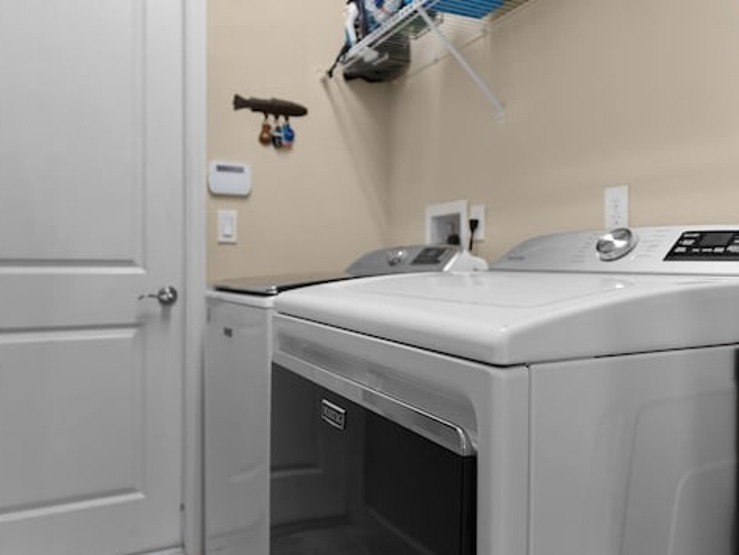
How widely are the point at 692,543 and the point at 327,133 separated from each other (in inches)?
76.7

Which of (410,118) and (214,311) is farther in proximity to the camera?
(410,118)

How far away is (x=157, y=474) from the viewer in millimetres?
2125

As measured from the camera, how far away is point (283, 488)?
1.28m

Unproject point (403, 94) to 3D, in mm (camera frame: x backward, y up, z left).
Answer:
(-2429, 743, -140)

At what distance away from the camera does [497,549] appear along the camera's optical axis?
2.16 ft

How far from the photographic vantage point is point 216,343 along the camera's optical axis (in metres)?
1.82

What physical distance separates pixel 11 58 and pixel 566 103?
1706 mm

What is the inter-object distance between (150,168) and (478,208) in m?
1.14

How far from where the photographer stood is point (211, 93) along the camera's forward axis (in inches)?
86.0

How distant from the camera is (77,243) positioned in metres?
2.00

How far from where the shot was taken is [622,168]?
148cm

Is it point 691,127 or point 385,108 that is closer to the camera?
point 691,127

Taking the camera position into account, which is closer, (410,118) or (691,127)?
(691,127)

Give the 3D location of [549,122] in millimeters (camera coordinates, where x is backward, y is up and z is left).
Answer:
(-1700, 442, -513)

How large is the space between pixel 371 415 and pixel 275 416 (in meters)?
0.47

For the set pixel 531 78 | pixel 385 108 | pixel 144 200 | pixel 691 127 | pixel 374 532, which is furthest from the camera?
pixel 385 108

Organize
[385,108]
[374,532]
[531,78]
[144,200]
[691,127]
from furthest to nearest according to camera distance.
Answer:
1. [385,108]
2. [144,200]
3. [531,78]
4. [691,127]
5. [374,532]

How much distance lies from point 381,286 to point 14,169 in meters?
1.45

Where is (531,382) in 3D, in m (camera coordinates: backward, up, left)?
(-0.66, -0.11, -0.18)

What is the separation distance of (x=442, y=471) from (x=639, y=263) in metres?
0.67

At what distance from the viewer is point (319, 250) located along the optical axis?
7.83ft

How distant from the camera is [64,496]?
1996 mm
